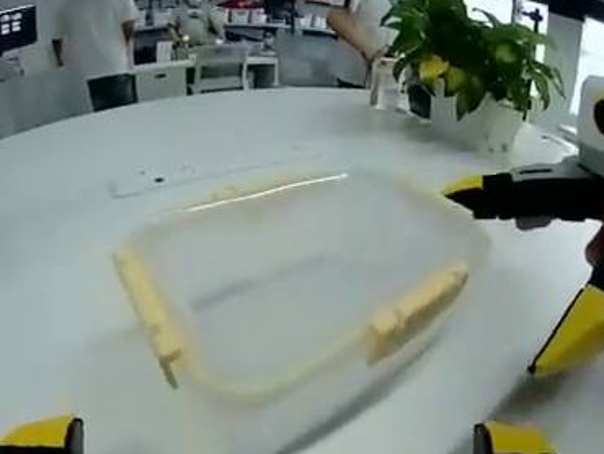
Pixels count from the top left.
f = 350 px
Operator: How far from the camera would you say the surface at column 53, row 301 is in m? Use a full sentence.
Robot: Looking through the camera, the surface at column 53, row 301 is about 0.192 m away.
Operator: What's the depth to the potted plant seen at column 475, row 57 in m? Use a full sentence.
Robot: The camera's distance to the potted plant seen at column 475, row 57 comes out to 0.506 m.
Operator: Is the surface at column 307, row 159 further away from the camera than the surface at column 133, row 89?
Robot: no
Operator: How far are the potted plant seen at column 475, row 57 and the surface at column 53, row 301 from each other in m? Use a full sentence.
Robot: The potted plant seen at column 475, row 57 and the surface at column 53, row 301 sit about 0.676 m from each other.
